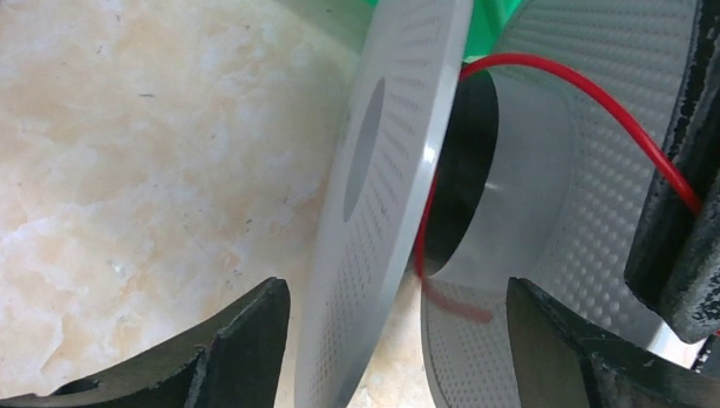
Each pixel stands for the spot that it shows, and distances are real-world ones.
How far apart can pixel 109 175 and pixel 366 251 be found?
0.190m

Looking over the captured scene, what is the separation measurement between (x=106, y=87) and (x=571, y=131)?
233 millimetres

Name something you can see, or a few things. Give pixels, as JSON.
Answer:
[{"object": "cable", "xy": [584, 86]}]

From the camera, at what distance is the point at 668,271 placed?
0.262ft

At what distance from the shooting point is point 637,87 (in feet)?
0.431

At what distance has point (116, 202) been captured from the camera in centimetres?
26.6

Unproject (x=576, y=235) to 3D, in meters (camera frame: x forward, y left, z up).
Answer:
(0.149, -0.066, -0.009)

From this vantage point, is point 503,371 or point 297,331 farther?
point 297,331

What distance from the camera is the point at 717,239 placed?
71 mm

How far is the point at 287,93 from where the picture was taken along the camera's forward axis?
0.958 feet

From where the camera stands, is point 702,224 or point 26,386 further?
point 26,386

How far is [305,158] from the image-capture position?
11.33 inches

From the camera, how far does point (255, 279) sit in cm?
27.2

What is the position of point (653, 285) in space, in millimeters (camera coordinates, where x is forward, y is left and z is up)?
(83, -50, -14)

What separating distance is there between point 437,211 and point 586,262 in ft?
0.167

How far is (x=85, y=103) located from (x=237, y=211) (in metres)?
0.094

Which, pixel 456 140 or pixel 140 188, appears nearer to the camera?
pixel 456 140

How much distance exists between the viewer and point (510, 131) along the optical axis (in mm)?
163
